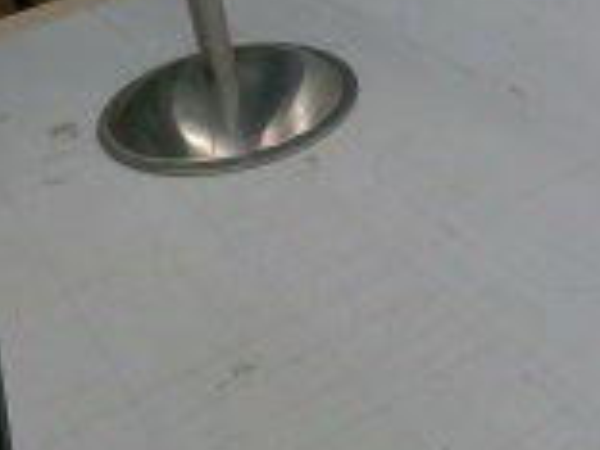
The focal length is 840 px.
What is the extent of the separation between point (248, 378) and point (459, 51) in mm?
274

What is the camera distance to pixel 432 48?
50.5cm

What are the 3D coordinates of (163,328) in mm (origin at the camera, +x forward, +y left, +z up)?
(332, 54, -42)

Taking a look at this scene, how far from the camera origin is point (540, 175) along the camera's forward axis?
38.1 centimetres

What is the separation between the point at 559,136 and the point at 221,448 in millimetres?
232

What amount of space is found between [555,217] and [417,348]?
97 millimetres

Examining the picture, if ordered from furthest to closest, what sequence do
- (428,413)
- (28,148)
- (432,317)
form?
(28,148) > (432,317) > (428,413)

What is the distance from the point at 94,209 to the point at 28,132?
10.6 centimetres

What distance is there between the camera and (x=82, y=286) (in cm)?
36.2

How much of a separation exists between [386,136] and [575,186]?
0.331 feet

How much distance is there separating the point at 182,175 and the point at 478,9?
234 millimetres

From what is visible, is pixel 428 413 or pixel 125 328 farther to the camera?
pixel 125 328

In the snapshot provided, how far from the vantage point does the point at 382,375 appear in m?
0.294

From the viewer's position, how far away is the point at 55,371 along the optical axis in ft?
1.049

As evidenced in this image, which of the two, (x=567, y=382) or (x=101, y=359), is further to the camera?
(x=101, y=359)

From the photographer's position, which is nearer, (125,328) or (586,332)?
(586,332)

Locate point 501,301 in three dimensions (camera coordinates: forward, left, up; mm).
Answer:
(316, -77, -30)

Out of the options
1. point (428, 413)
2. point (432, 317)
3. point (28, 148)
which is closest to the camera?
point (428, 413)

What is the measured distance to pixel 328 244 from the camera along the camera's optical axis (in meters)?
0.362

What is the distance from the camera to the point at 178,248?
375 mm

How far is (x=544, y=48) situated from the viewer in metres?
0.485

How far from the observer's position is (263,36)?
1.823ft

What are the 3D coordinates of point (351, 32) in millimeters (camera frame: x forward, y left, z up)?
(539, -33, 120)
